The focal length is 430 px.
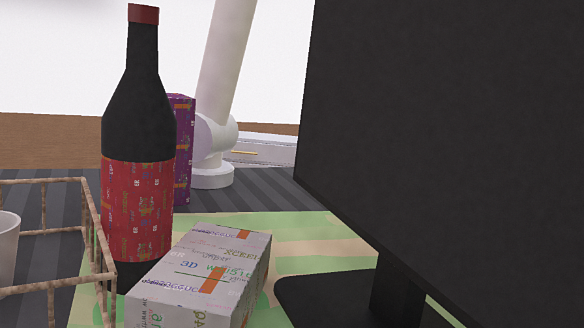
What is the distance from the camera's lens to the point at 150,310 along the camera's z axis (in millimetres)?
366

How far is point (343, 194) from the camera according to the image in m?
0.516

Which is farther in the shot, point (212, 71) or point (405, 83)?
point (212, 71)

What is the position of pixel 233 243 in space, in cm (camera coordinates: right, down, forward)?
(-6.6, 8.9, 48.5)

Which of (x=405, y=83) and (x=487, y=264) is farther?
(x=405, y=83)

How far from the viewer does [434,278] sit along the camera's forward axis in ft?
1.213

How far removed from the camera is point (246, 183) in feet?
2.920

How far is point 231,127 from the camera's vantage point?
2.800ft

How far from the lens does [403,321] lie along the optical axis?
430mm

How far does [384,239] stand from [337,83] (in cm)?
20.3

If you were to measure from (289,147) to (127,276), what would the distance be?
153.0 centimetres

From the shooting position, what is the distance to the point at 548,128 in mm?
275

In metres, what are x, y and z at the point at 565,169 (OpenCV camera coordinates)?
(0.167, 0.003, 0.264)

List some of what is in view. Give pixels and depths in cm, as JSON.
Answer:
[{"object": "bottle", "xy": [138, 158], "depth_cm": 43.0}, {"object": "box", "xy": [203, 281], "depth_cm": 40.1}]

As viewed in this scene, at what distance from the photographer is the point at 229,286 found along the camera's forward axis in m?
0.399

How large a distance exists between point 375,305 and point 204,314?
19.9 cm

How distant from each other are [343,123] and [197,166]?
1.315 ft

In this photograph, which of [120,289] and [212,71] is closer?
[120,289]
